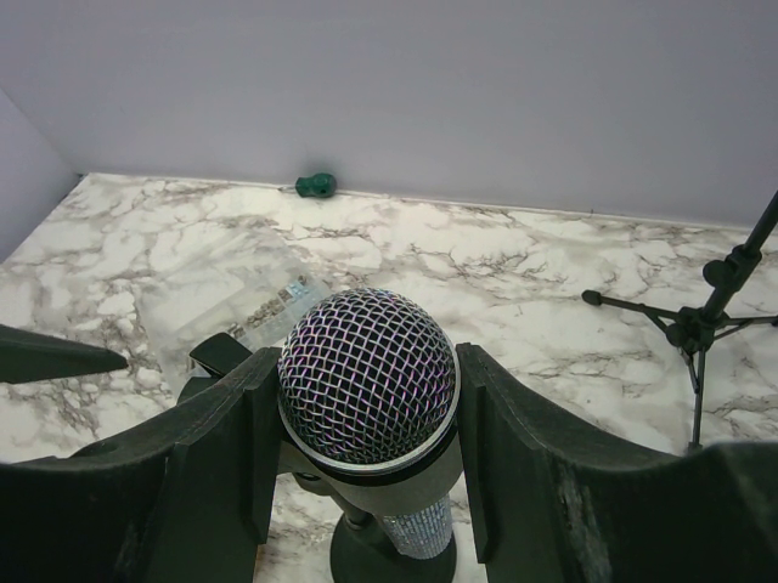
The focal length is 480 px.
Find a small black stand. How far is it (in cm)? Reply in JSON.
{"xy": [362, 555], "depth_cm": 40.7}
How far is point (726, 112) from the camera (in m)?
0.471
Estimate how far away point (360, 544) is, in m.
0.411
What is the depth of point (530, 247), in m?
0.594
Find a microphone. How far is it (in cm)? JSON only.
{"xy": [368, 367], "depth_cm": 11.4}
